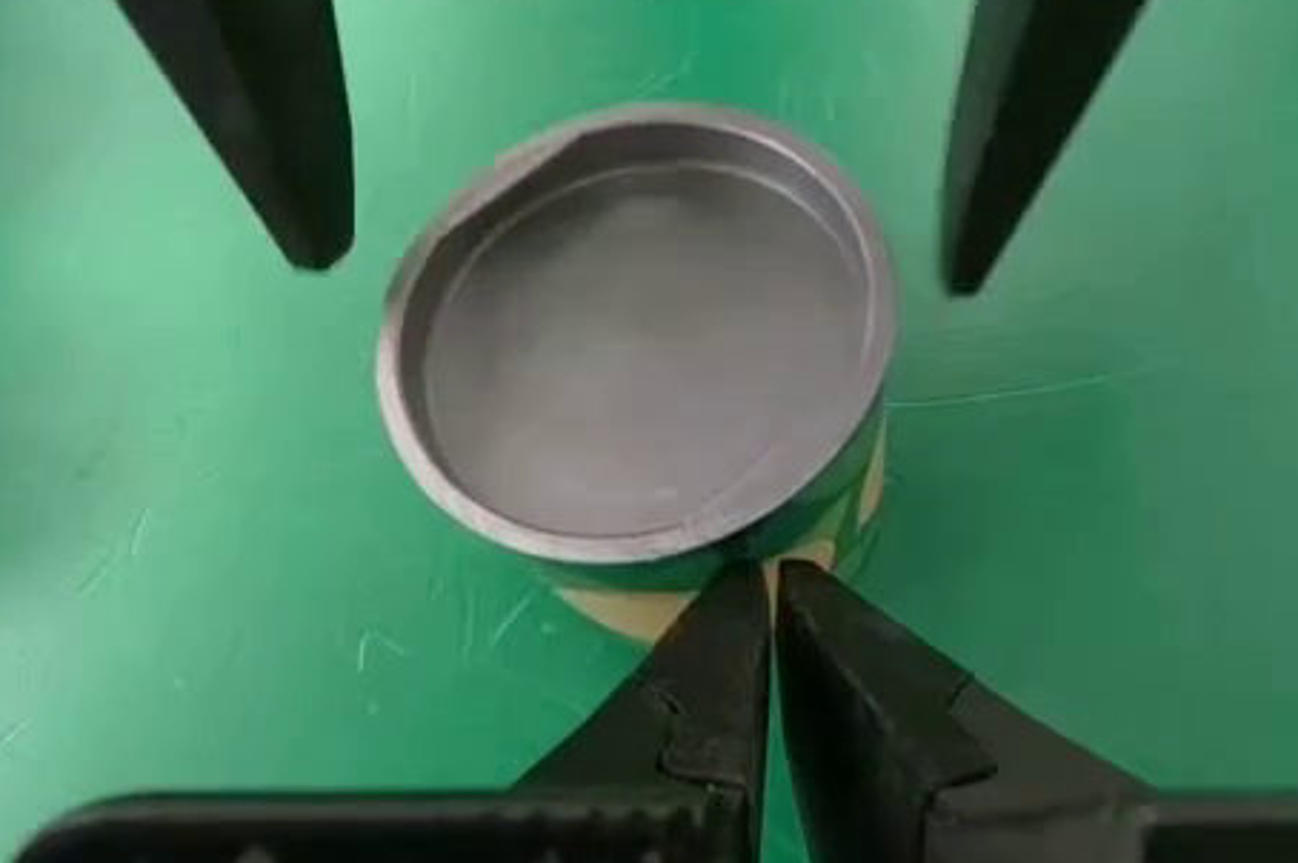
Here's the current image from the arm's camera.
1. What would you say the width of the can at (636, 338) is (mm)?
57 millimeters.
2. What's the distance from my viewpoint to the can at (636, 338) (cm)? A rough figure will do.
11 centimeters.
